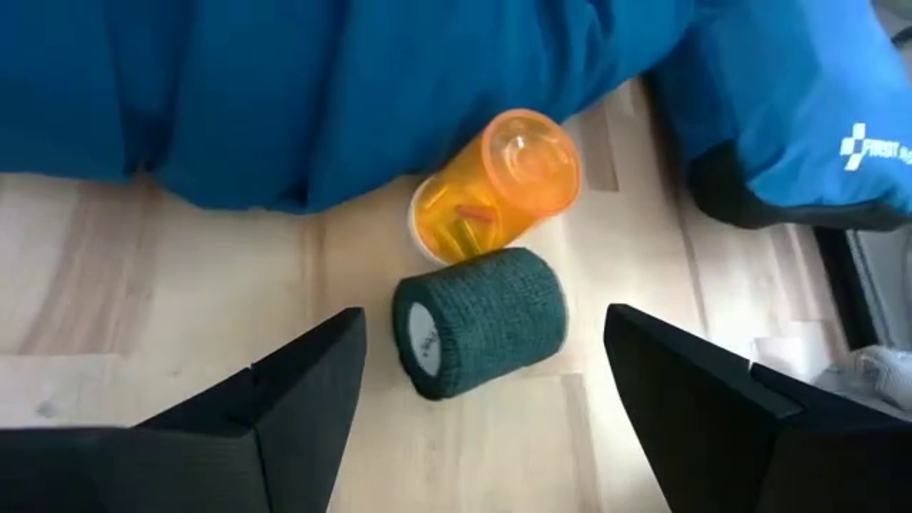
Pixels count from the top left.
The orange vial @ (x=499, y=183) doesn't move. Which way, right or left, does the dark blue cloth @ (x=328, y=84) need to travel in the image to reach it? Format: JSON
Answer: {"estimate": "right"}
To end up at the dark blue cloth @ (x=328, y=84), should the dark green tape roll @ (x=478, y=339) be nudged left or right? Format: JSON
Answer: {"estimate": "left"}
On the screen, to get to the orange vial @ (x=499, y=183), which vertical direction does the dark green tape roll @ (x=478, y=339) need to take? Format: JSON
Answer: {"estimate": "up"}
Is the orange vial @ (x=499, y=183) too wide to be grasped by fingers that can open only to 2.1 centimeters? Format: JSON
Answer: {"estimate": true}
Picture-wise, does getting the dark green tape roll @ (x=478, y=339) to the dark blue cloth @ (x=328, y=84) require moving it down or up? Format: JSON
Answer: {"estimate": "up"}
